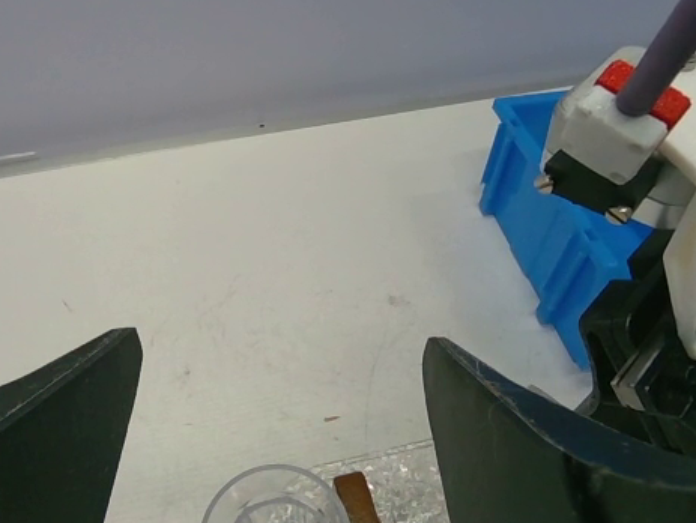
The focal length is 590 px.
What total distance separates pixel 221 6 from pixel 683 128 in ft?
1.743

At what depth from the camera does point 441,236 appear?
589 mm

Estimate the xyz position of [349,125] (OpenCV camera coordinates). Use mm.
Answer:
(0, -157, 690)

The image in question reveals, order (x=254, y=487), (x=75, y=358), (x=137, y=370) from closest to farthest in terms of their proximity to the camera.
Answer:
(x=75, y=358), (x=137, y=370), (x=254, y=487)

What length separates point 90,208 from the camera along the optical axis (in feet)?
1.909

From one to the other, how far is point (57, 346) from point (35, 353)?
0.019m

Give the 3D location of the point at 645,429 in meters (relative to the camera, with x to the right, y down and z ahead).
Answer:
(0.092, 0.052, 0.188)

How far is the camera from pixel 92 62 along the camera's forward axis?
0.581 meters

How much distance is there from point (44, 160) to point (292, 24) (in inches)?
12.13

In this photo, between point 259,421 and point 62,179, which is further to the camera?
point 62,179

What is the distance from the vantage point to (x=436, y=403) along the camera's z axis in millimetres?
138

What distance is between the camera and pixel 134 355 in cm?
14.3

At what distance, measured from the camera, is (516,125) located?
53.2 centimetres

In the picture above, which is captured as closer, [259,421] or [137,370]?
[137,370]

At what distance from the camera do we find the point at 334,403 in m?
0.467

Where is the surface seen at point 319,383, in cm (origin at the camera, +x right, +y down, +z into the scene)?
(-2.4, 9.9, 47.7)

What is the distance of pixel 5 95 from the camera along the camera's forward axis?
1.890 feet

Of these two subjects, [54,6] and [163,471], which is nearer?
[163,471]

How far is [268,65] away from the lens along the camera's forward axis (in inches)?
25.59

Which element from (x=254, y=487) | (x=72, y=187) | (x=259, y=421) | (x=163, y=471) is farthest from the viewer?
(x=72, y=187)

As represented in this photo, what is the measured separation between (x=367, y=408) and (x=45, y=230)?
0.357 meters

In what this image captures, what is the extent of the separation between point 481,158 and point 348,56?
0.620ft

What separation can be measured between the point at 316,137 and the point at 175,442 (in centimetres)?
37.6
